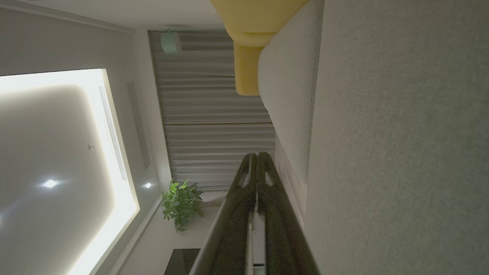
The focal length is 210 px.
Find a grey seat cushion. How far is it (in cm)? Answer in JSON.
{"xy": [301, 43], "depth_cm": 57.9}
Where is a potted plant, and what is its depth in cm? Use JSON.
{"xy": [182, 200], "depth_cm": 345.2}
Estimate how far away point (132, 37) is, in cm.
327.2
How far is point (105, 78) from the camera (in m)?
2.769
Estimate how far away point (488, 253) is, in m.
0.107
